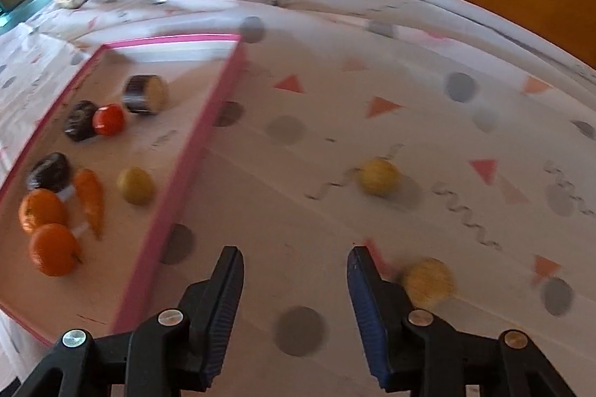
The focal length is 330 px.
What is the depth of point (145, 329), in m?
0.069
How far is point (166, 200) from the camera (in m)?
0.202
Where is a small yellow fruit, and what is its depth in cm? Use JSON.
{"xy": [378, 176], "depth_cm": 21.9}
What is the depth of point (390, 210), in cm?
22.5
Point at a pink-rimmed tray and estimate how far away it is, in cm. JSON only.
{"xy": [200, 136], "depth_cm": 24.5}
